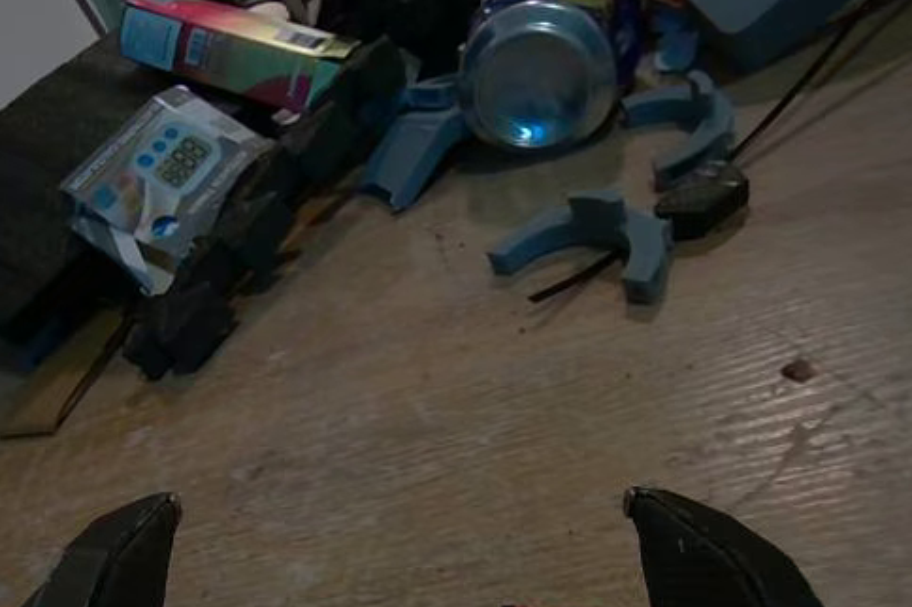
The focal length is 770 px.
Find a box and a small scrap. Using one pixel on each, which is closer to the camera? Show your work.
Box: at (277, 63), depth: about 40.0 cm
Small scrap: at (596, 219), depth: about 24.3 cm
Comparison: 24.3 < 40.0
Answer: small scrap
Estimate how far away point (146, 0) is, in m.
0.435
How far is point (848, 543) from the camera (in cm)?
14.1
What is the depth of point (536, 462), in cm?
19.0
